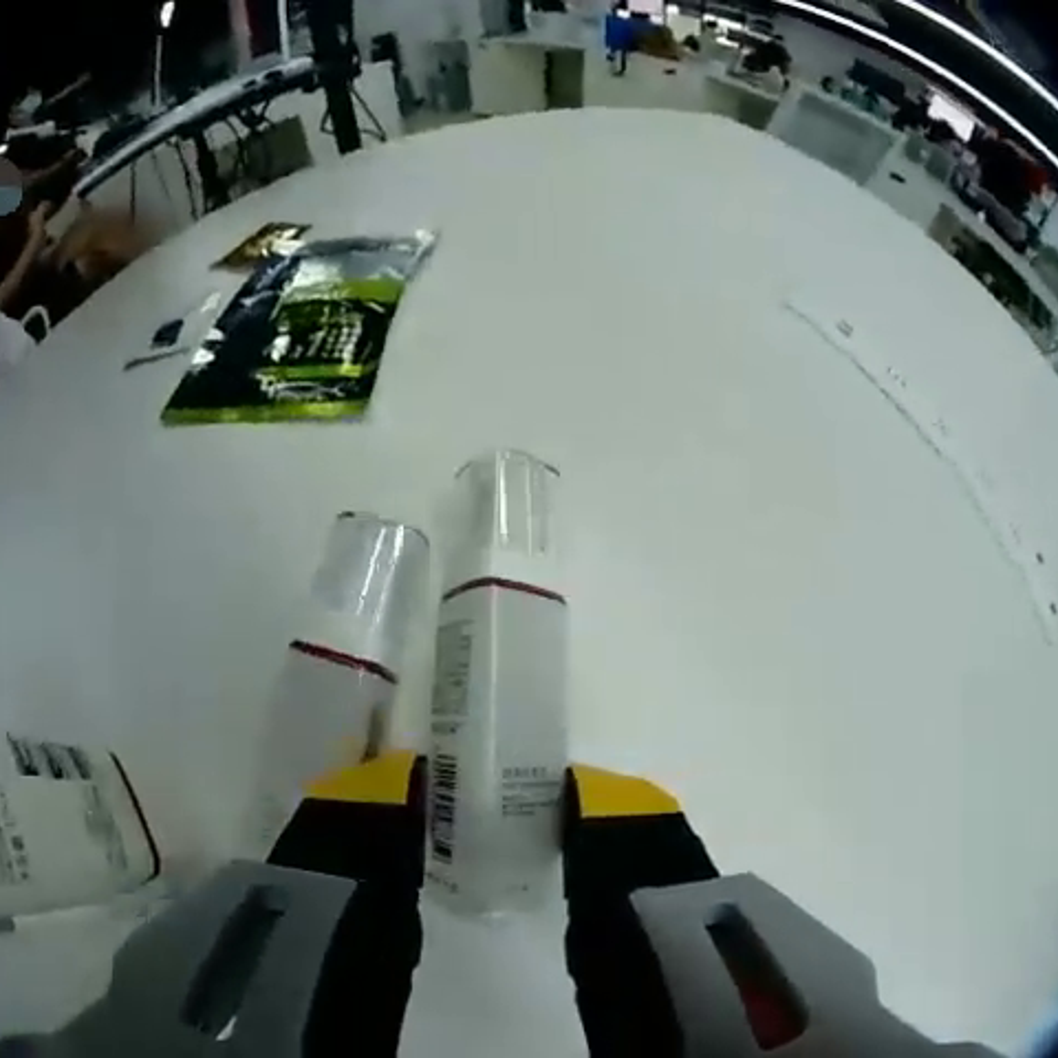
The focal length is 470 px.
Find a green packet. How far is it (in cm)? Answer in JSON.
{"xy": [296, 347], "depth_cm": 19.4}
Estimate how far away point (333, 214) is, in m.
0.265
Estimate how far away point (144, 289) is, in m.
0.257
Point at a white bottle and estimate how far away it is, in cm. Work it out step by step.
Position in the image: (501, 638)
Edge pixels: (435, 680), (565, 684)
Size in the image = √((565 - 435)² + (684 - 680)²) = 130 px
Real size ≈ 3.1 cm
Depth = focal length × real size / size in the image = 470 × 3.1 / 130 = 11.2 cm
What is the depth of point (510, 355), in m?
0.187
